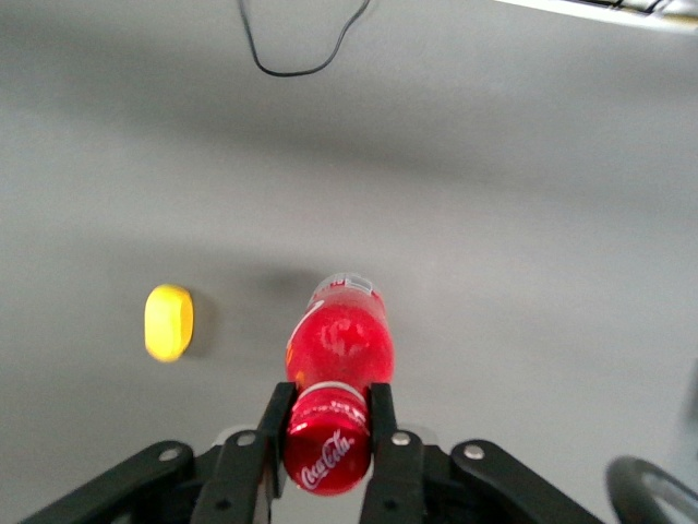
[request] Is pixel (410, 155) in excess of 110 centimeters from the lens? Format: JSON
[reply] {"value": false}
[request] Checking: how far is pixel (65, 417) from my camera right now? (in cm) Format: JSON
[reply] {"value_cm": 50.1}
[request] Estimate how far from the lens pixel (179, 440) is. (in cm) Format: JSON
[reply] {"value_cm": 50.5}
